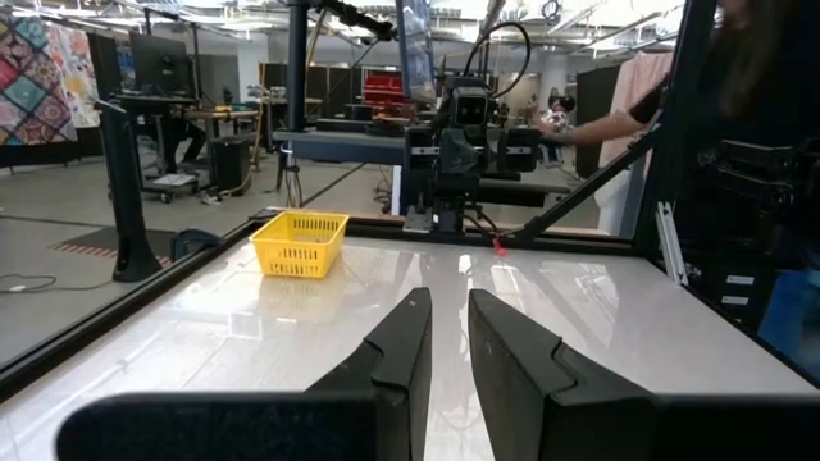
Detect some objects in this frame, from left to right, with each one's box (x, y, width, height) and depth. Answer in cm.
black floor mat: [50, 227, 124, 38]; 322.7 cm
black desk: [114, 93, 85, 109]; 395.4 cm
black computer monitor: [129, 32, 66, 65]; 379.8 cm
yellow plastic basket: [250, 211, 98, 67]; 58.5 cm
black desk: [273, 129, 132, 61]; 120.7 cm

